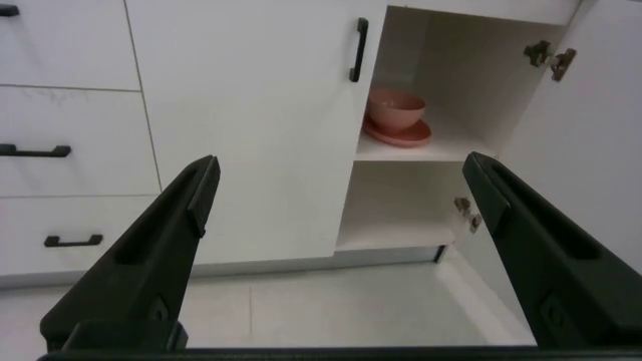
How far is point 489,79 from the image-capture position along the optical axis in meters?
0.789

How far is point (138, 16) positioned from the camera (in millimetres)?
459

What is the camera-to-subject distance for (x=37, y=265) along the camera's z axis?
0.682m

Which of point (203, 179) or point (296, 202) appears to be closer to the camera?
point (203, 179)

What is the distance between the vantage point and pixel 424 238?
0.901 m

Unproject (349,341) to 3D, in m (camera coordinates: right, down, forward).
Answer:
(0.062, 0.365, 0.761)

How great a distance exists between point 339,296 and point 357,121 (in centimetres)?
46.9

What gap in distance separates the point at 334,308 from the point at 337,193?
313mm

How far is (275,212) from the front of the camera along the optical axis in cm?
70.8

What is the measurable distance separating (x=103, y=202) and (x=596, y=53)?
0.927 metres

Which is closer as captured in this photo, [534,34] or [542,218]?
[542,218]

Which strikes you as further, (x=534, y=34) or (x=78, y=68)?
(x=534, y=34)

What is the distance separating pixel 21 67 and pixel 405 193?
35.61 inches

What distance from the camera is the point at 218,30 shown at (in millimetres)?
487

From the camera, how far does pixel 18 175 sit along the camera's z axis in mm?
566

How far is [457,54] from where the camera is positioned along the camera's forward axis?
89.6 centimetres

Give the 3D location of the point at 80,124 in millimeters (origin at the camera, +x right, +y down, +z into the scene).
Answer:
(-395, -96, 532)

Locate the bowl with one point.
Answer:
(395, 105)
